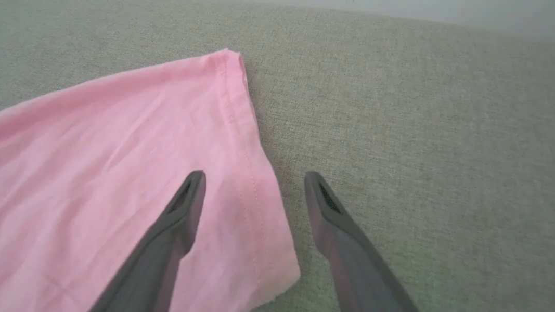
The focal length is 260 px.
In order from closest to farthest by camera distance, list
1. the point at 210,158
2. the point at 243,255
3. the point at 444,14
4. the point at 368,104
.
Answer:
the point at 243,255
the point at 210,158
the point at 368,104
the point at 444,14

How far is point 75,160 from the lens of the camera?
0.144m

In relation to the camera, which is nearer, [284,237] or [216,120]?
[284,237]

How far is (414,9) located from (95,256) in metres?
0.410

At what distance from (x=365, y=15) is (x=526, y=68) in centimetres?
12.7

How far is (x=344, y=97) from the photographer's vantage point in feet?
0.591

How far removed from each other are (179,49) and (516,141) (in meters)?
0.248

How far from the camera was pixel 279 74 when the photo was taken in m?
0.192

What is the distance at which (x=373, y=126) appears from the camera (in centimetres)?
16.9

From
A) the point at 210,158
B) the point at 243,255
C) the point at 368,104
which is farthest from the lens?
the point at 368,104

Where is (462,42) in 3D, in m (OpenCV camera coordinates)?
(0.147, -0.090, 0.207)

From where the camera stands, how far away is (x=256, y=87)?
0.606 feet

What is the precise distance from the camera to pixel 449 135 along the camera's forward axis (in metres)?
0.166

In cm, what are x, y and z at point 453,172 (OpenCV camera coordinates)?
(10.0, 1.0, 15.4)

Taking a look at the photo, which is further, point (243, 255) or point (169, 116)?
point (169, 116)

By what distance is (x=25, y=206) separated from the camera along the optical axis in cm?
13.0

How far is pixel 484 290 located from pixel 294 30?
0.212 m

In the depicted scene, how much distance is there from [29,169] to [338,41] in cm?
23.5

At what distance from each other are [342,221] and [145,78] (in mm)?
163

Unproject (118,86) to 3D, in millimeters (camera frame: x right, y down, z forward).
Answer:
(-111, -49, 168)

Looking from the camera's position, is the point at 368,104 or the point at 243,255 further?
the point at 368,104

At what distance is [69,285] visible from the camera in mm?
113

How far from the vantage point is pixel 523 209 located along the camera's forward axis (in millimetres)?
145
